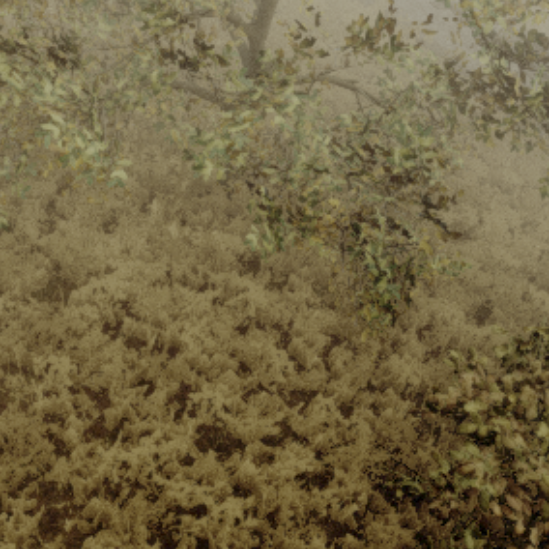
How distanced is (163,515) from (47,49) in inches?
193

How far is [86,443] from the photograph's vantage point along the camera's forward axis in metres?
6.84

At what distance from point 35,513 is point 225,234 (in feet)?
13.2

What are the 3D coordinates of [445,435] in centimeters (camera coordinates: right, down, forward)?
(223, 204, 807)

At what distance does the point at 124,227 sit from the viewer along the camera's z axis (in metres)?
9.00

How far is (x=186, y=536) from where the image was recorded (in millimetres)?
6378

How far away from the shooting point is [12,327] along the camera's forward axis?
7.85m

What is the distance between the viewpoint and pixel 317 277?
974cm

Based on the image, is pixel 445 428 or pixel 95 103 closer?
pixel 95 103

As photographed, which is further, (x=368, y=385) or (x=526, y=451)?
(x=368, y=385)

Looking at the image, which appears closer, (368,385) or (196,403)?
(196,403)

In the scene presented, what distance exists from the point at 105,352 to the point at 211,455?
5.64 ft

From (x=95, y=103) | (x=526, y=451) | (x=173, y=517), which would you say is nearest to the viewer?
(x=526, y=451)

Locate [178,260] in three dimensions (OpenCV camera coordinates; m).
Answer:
(-1.32, -0.25, 8.95)

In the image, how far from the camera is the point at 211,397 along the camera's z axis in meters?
7.38

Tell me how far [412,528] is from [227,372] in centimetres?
284

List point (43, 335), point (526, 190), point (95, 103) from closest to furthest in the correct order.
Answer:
point (95, 103) < point (43, 335) < point (526, 190)

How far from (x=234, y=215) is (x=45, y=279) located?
317 cm

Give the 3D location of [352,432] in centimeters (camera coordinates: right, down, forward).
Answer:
(100, 191, 784)

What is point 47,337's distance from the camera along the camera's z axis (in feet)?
24.5

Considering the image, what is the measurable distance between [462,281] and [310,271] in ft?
9.39

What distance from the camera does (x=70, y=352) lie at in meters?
7.49

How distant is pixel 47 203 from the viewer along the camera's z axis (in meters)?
9.23
